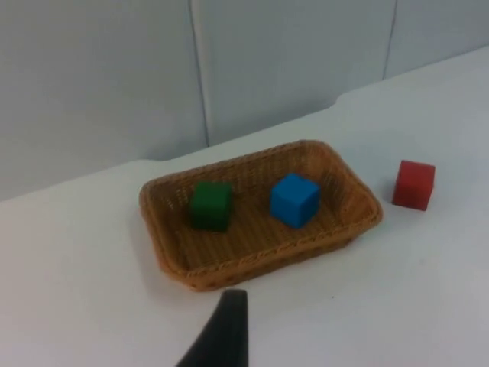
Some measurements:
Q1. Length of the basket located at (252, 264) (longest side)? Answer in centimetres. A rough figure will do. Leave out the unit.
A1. 29

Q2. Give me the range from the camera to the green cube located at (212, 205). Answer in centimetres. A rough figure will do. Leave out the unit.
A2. 62

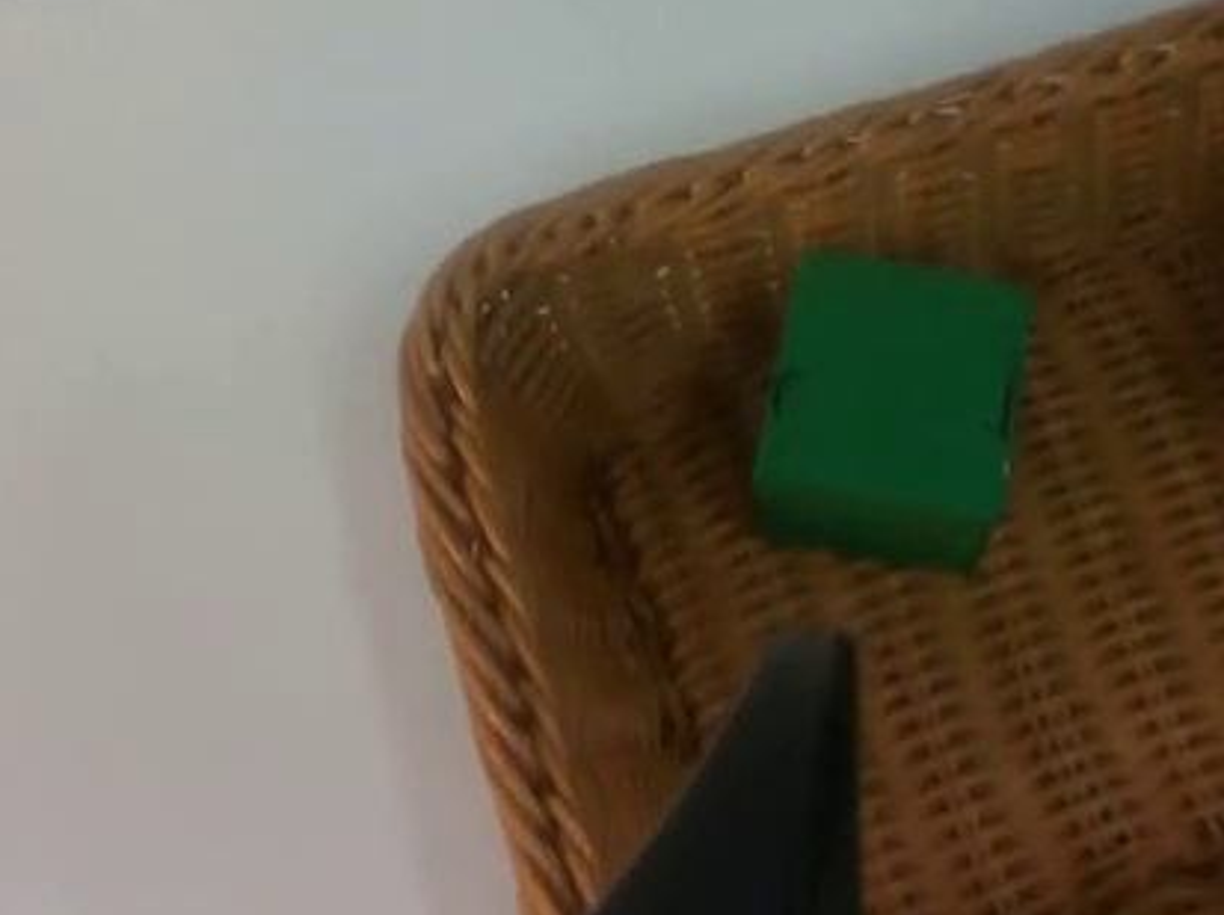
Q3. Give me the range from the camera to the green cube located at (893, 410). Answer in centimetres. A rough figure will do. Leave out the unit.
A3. 35

